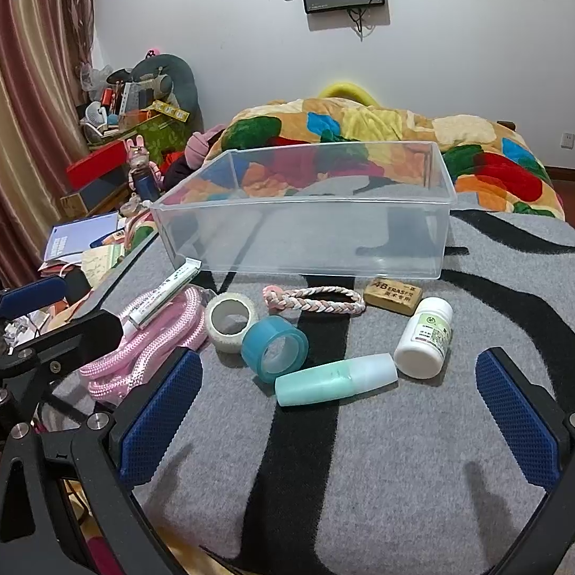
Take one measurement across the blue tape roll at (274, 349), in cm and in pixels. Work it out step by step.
Real size ≈ 3.5 cm
Edge pixels: (251, 368), (296, 328)
Size in pixels = √((296 - 251)² + (368 - 328)²) = 60 px
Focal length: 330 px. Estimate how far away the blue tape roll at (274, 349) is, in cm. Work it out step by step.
Distance = focal length · real size / size in pixels = 330 · 3.5 / 60 = 19.2 cm
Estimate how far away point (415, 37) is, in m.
1.329
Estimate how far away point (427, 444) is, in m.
0.148
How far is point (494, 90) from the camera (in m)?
1.416
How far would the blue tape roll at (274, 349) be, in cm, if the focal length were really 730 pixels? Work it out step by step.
Distance = focal length · real size / size in pixels = 730 · 3.5 / 60 = 42.6 cm
